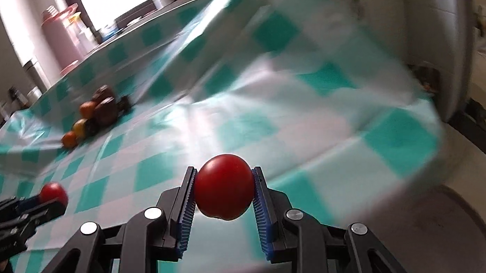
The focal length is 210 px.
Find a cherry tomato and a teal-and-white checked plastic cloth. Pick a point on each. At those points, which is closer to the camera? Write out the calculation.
Cherry tomato: pixel (223, 184), depth ≈ 10.1 cm
Teal-and-white checked plastic cloth: pixel (258, 69), depth ≈ 28.9 cm
Comparison: 10.1 < 28.9
Closer to the camera: cherry tomato
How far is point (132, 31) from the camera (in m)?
0.53
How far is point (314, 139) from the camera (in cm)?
17.8
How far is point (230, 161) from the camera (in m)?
0.11
